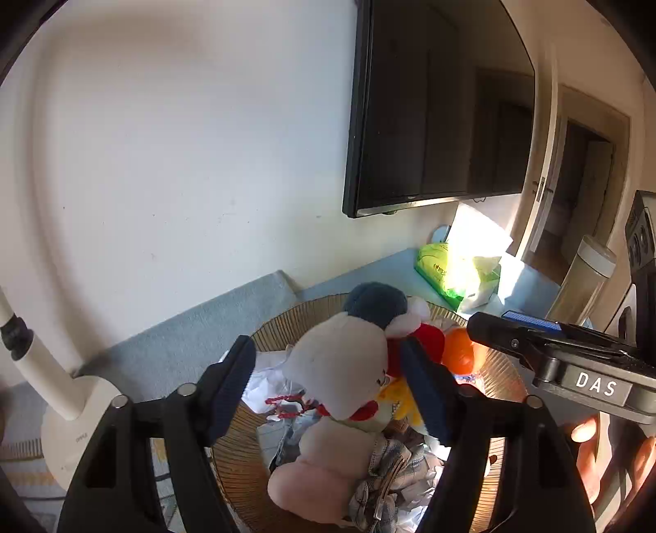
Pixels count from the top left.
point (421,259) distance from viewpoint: 439 mm.
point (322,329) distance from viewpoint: 127 mm.
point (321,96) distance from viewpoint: 246 mm.
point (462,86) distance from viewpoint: 234 mm.
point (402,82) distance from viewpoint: 181 mm.
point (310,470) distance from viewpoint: 120 mm.
